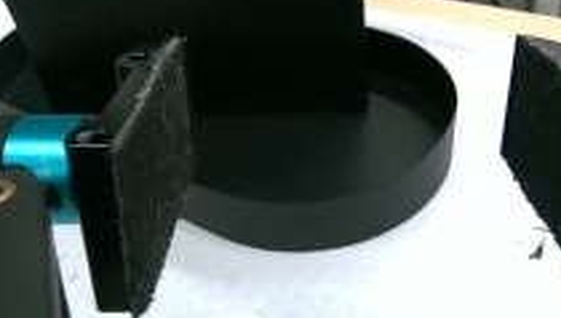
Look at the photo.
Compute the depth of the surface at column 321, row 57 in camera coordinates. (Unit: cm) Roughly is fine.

30 cm

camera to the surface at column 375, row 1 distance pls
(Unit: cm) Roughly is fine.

46 cm

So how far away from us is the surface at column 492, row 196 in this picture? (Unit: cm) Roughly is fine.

27 cm

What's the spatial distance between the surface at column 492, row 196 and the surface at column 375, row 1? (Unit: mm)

243 mm

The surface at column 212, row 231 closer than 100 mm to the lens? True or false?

false

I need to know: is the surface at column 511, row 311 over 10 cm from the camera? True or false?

true

